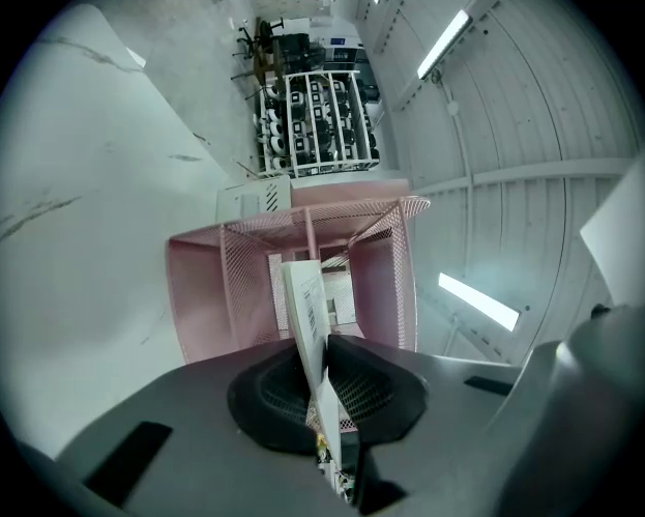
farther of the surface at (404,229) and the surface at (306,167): The surface at (306,167).
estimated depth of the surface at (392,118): 2.41 m.
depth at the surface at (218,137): 1.22 m.
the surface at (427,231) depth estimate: 2.62 m.
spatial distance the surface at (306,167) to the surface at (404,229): 2.64 m.
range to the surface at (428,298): 2.64 m.
